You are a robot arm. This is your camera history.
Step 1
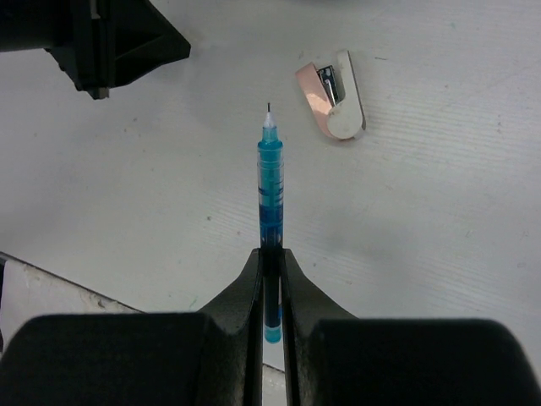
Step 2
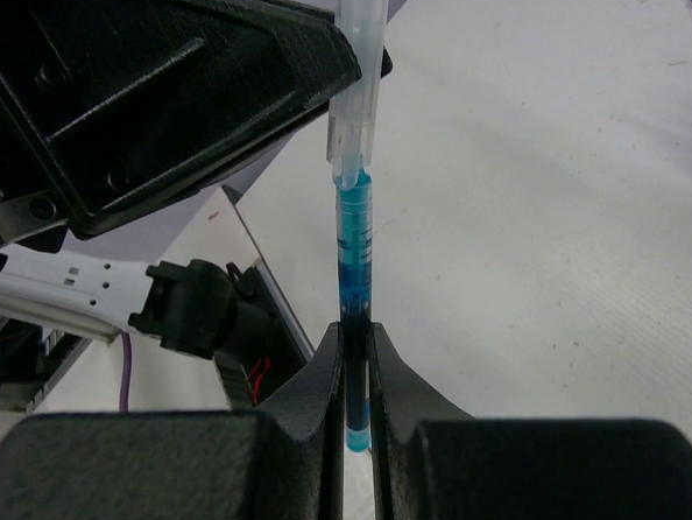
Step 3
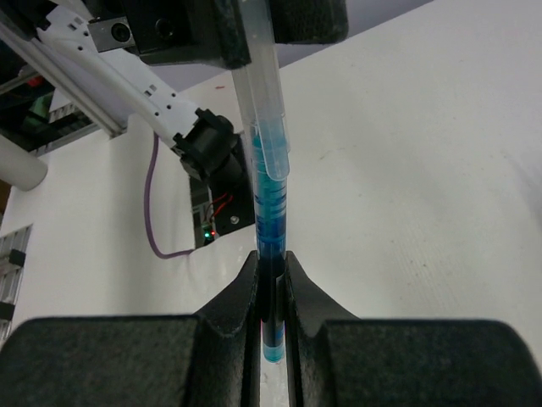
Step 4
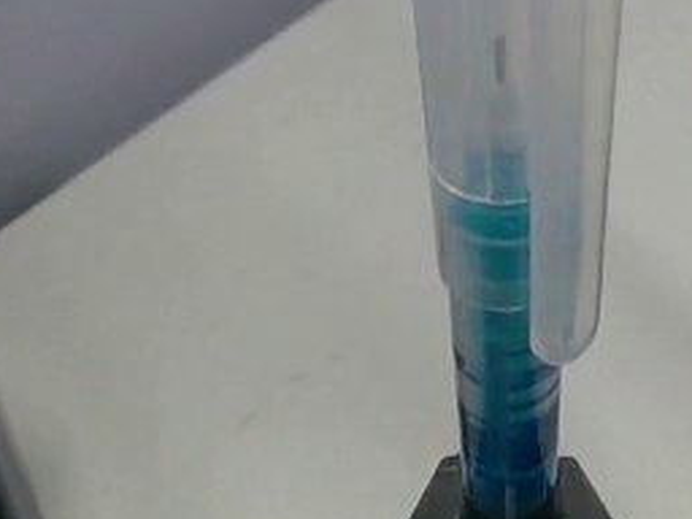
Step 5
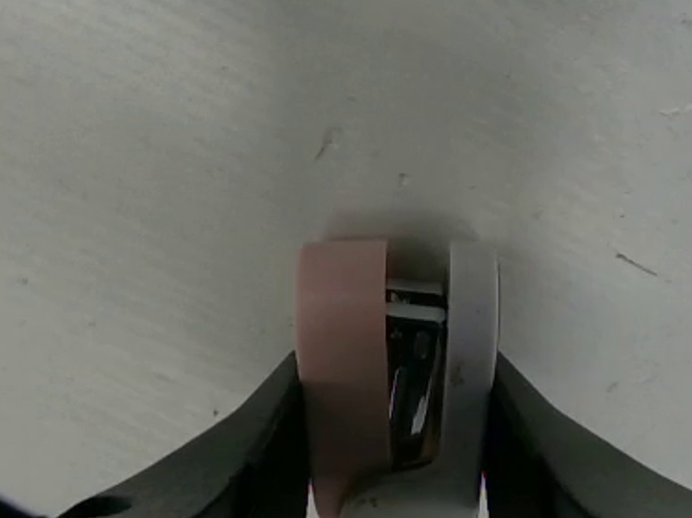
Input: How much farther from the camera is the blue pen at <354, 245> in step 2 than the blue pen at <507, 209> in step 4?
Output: 1.9 inches.
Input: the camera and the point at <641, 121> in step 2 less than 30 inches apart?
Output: Yes.
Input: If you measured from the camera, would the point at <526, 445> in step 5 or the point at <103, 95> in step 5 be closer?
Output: The point at <526, 445> in step 5.
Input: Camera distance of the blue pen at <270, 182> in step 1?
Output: 4.6 inches.
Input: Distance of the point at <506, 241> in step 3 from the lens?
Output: 15.8 inches.
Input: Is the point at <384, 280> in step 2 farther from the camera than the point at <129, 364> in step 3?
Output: Yes.
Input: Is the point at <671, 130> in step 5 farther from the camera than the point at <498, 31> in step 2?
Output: No.
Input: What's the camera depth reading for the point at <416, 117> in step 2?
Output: 20.7 inches.
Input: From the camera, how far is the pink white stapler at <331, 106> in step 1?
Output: 9.5 inches.
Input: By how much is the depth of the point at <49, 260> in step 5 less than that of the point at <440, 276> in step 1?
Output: 4.1 inches.
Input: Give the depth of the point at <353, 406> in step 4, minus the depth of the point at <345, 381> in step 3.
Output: 19.7 inches.
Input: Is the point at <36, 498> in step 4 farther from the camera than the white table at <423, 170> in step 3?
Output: Yes.
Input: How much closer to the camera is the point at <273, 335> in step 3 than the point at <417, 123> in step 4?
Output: 19.8 inches.
